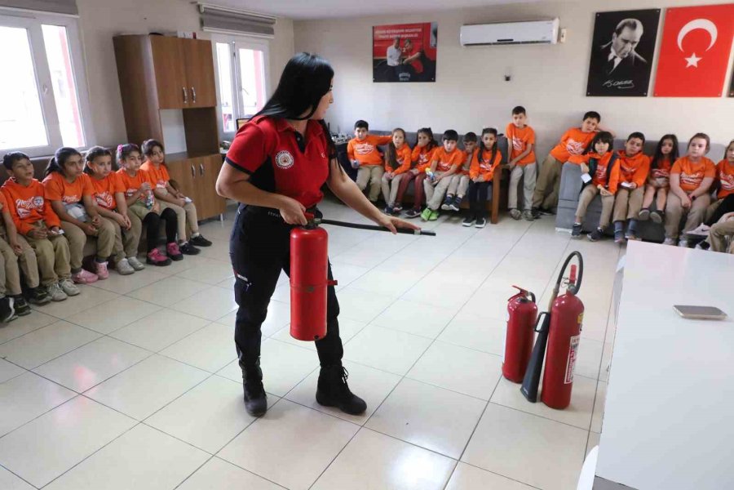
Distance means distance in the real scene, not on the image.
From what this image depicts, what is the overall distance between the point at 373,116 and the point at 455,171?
1810 mm

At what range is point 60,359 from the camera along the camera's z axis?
266cm

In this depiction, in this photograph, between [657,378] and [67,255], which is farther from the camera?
[67,255]

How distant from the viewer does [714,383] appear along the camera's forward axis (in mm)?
1117

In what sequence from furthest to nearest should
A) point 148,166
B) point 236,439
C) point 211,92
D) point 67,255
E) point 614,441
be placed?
point 211,92 > point 148,166 > point 67,255 > point 236,439 > point 614,441

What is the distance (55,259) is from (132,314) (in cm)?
86

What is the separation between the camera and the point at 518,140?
5.71 metres

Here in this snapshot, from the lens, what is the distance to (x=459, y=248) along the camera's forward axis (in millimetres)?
4609

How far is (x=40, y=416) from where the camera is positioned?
219 cm

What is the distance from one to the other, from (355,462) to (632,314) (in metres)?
1.16

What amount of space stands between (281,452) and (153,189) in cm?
321

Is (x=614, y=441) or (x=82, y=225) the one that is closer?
(x=614, y=441)

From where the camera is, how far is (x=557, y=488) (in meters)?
1.79

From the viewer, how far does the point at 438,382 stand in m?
2.45

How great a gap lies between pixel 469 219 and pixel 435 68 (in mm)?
2161

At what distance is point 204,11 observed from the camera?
5.45 m

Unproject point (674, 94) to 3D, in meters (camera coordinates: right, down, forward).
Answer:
(3.24, -1.58, 5.14)

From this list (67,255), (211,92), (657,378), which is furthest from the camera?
(211,92)

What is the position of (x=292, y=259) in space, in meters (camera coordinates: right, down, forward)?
(-0.28, 0.05, 1.81)

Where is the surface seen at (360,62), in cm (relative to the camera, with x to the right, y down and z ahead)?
(-8, -253, 678)

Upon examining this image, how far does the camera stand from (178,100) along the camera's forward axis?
4.89m

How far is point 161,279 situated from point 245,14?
380 cm

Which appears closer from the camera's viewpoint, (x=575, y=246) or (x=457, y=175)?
(x=575, y=246)
